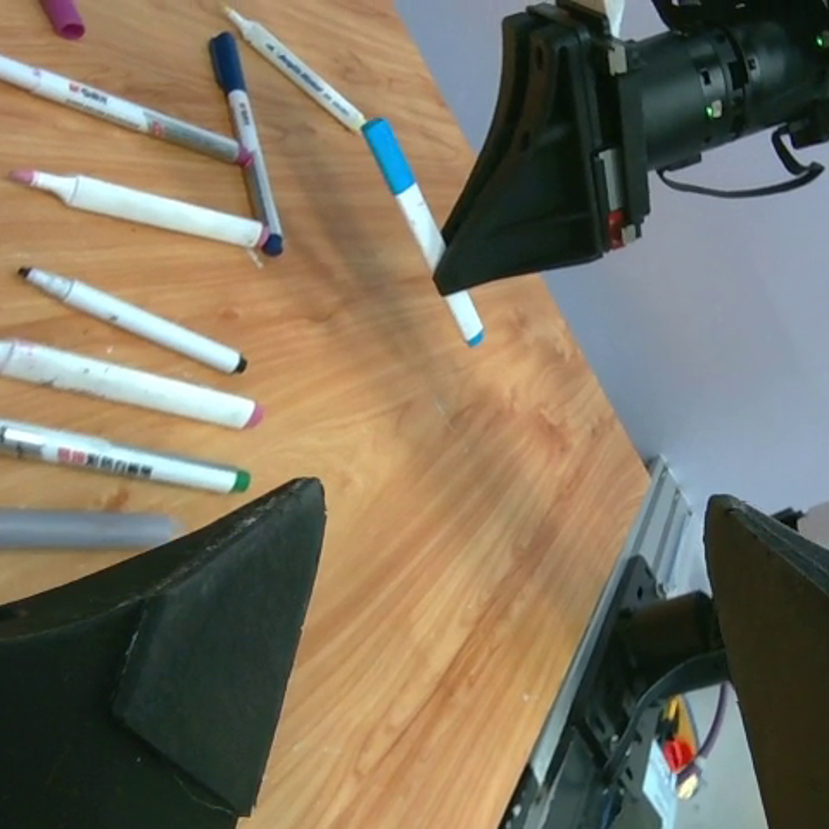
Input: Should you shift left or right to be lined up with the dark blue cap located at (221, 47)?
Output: Left.
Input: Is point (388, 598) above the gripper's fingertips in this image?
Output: No.
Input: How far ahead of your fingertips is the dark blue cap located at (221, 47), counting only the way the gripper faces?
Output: Around 30.2cm.
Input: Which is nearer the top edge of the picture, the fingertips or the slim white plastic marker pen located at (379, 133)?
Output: The slim white plastic marker pen located at (379, 133).
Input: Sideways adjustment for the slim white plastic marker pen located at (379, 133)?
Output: Left: 6.0cm.
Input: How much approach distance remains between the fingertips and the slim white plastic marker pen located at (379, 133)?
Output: Around 18.9cm.
